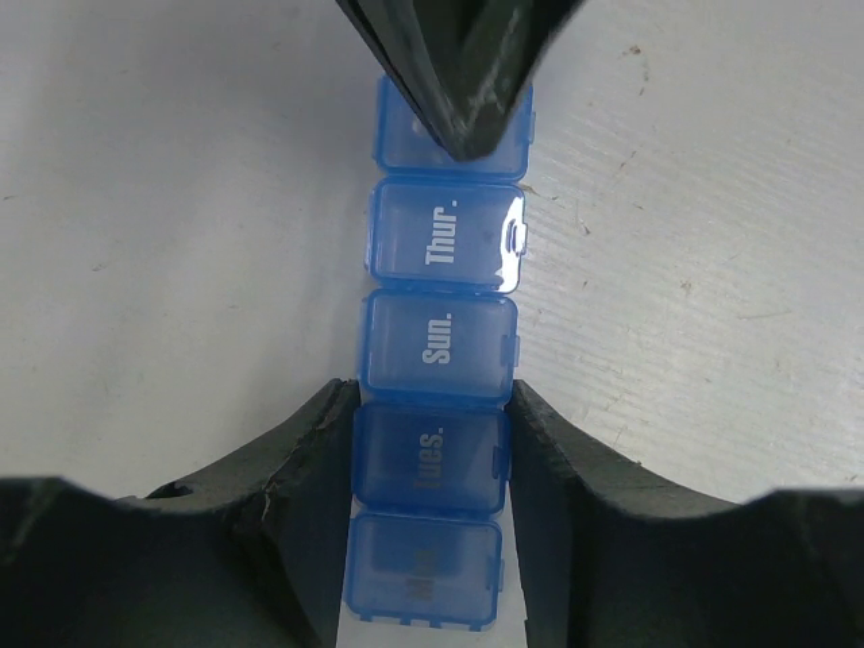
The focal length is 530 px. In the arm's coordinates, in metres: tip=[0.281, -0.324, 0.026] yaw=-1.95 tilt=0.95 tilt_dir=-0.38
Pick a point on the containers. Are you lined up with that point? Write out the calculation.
Containers: at (435, 338)
Going straight down, the gripper lands at: (432, 393)
Gap right in the image ≈ 0.001 m
Gap up in the image ≈ 0.014 m
Image right, in the arm's axes = (cos(yaw), sin(yaw)) = (cos(-1.95), sin(-1.95)) = (-0.370, -0.929)
Image up, in the arm's axes = (-sin(yaw), cos(yaw)) = (0.929, -0.370)
Move = gap right * image right + gap up * image up = 0.001 * (-0.370, -0.929) + 0.014 * (0.929, -0.370) = (0.013, -0.006) m
Target = tip + move = (0.281, -0.324) + (0.013, -0.006) = (0.294, -0.330) m
Length of the move = sqrt(0.013^2 + (-0.006)^2) = 0.014 m
Lined up (within 0.02 m)? 0.014 < 0.02, so yes
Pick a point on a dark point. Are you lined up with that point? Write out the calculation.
Dark point: at (466, 95)
Going straight down, the gripper lands at: (432, 393)
Gap right in the image ≈ 0.007 m
Gap up in the image ≈ 0.056 m
Image right, in the arm's axes = (cos(yaw), sin(yaw)) = (cos(-1.95), sin(-1.95)) = (-0.370, -0.929)
Image up, in the arm's axes = (-sin(yaw), cos(yaw)) = (0.929, -0.370)
Move = gap right * image right + gap up * image up = 0.007 * (-0.370, -0.929) + 0.056 * (0.929, -0.370) = (0.049, -0.027) m
Target = tip + move = (0.281, -0.324) + (0.049, -0.027) = (0.330, -0.351) m
Length of the move = sqrt(0.049^2 + (-0.027)^2) = 0.056 m
Lined up (within 0.02 m)? 0.056 >= 0.02, so no
